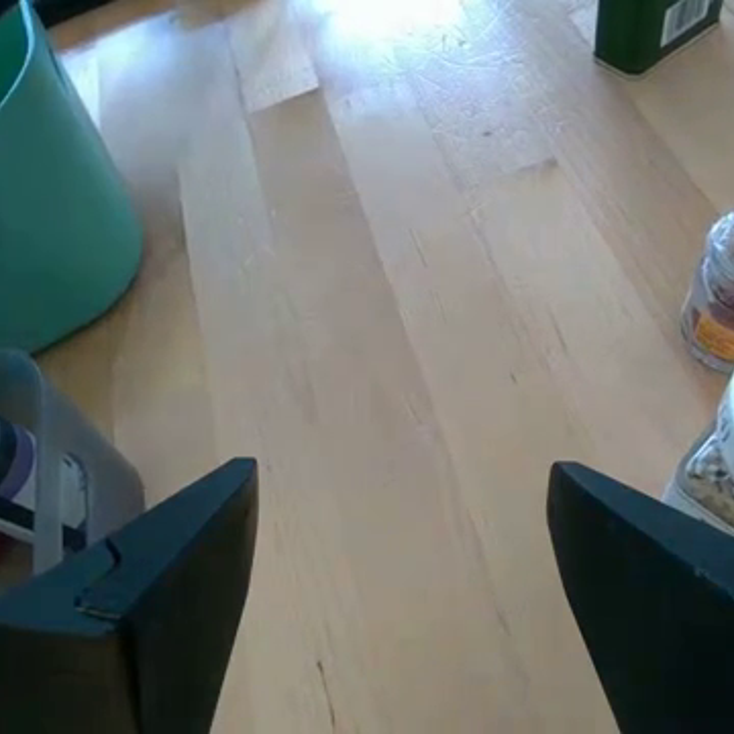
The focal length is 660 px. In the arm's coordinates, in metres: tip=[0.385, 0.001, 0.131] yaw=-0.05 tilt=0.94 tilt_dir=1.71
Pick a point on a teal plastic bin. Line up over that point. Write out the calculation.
Teal plastic bin: pixel (51, 274)
Where the gripper would land: (475, 644)
Error right in the picture ≈ -0.164 m
Error up in the picture ≈ 0.153 m
Picture right, in the arm's axes = (cos(yaw), sin(yaw)) = (cos(-0.05), sin(-0.05)) = (0.999, -0.050)
Picture up, in the arm's axes = (-sin(yaw), cos(yaw)) = (0.050, 0.999)
Move = error right * picture right + error up * picture up = -0.164 * (0.999, -0.050) + 0.153 * (0.050, 0.999) = (-0.156, 0.161) m
Target = tip + move = (0.385, 0.001) + (-0.156, 0.161) = (0.229, 0.162) m
Distance to move = sqrt((-0.156)^2 + 0.161^2) = 0.224 m
Already lined up (within 0.02 m)? 0.224 >= 0.02, so no
